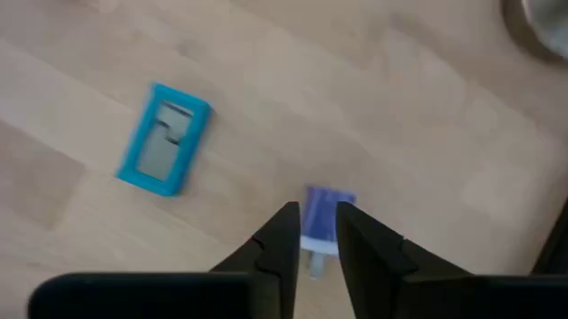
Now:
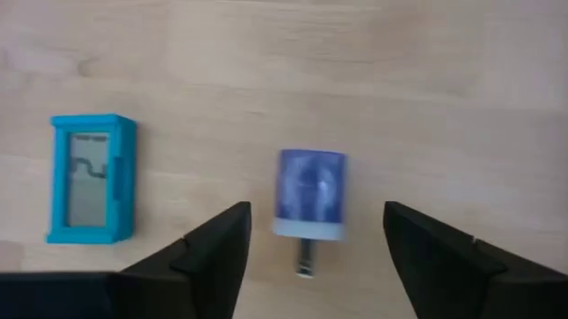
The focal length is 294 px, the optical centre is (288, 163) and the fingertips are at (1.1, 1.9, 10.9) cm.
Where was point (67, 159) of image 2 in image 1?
[152, 118]
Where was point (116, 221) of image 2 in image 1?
[175, 182]
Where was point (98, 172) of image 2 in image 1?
[173, 138]
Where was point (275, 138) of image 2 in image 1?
[307, 165]
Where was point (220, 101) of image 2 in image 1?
[279, 119]
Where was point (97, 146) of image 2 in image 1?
[180, 118]
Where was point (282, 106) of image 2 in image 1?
[321, 141]
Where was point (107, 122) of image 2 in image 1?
[196, 105]
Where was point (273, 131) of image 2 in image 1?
[307, 158]
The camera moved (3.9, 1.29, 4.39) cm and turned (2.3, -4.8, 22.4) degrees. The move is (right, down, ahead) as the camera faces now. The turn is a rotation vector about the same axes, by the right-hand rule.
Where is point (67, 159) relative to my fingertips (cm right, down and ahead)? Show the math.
In image 1: (152, 118)
Lens distortion: small
With the camera's turn undone = (152, 118) rotated by (-2.3, 4.8, -22.4) degrees = (176, 180)
Parallax in x = 176 − 67 = 109 px
Pixels from centre = 176 − 288 = -112 px
Depth = (focal length × move right − pixels from centre × move ahead) / parallax = (294 × 3.9 − (-112) × 4.39) / 109 = (1146.6 − (-491.68)) / 109 = 1638.28 / 109 = 15.0 cm
Right of the camera ≈ -11.5 cm
Down from the camera ≈ -0.2 cm
Offset = (right, down, depth) − fingertips = (-11.5, -0.2, 15.0) − (1.1, 1.9, 10.9) = (-12.6, -2.1, 4.1) cm
Would the fingertips close on that exact spot? no
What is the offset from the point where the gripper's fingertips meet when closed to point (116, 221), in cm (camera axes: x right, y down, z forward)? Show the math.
In image 1: (175, 182)
Lens distortion: small
With the camera's turn undone = (175, 182) rotated by (-2.3, 4.8, -22.4) degrees = (219, 229)
Parallax in x = 219 − 116 = 103 px
Pixels from centre = 219 − 288 = -69 px
Depth = (focal length × move right − pixels from centre × move ahead) / parallax = (294 × 3.9 − (-69) × 4.39) / 103 = (1146.6 − (-302.91)) / 103 = 1449.51 / 103 = 14.1 cm
Right of the camera ≈ -8.4 cm
Down from the camera ≈ 2.8 cm
Offset = (right, down, depth) − fingertips = (-8.4, 2.8, 14.1) − (1.1, 1.9, 10.9) = (-9.5, 0.9, 3.2) cm
Would the fingertips close on that exact spot? no
